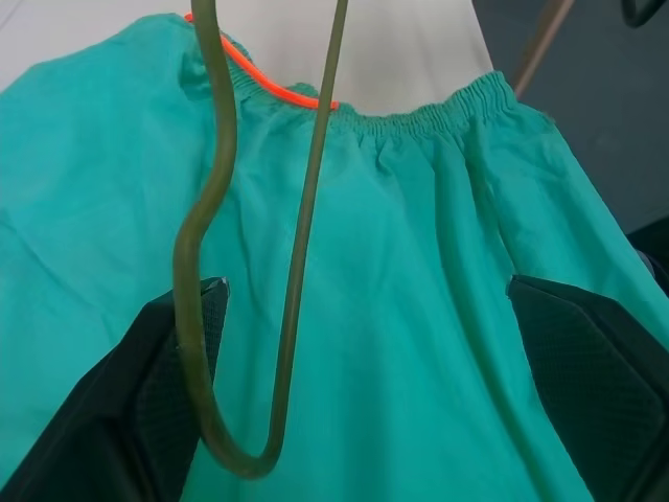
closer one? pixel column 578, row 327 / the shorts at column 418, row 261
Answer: The nearer one is pixel column 578, row 327.
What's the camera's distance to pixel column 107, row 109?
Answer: Around 23.2 cm.
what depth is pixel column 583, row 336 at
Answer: Around 7.4 cm.
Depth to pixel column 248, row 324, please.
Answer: Around 18.2 cm.
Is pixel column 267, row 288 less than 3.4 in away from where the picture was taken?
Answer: No
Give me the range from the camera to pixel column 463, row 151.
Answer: Roughly 24.8 cm from the viewpoint.
